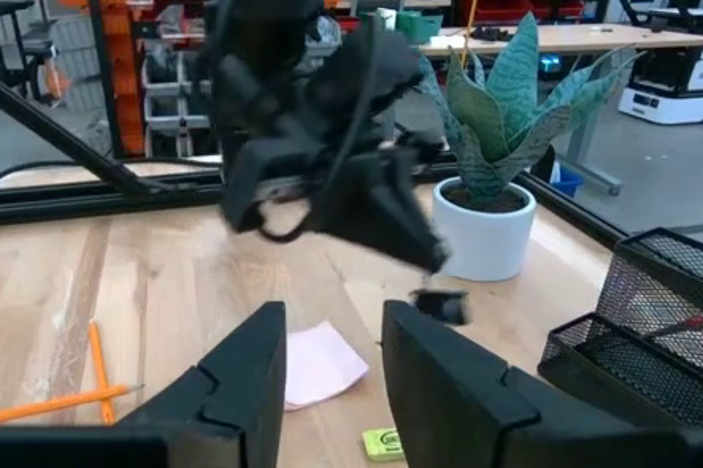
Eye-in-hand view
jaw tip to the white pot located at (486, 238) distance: 41.0 centimetres.
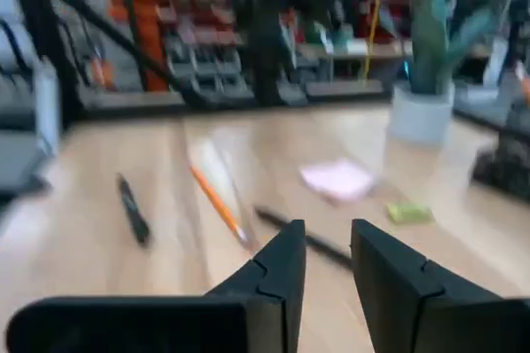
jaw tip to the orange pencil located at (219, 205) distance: 25.0 centimetres.
